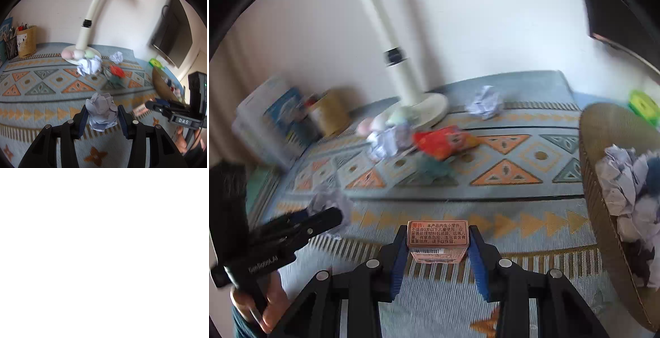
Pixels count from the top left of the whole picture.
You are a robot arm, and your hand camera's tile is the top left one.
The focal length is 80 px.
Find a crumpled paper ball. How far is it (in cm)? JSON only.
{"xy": [101, 111], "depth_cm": 9.5}
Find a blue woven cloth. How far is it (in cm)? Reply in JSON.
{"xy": [39, 80], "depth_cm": 16.0}
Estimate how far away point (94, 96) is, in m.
0.11
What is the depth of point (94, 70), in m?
0.22
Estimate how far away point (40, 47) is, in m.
0.25
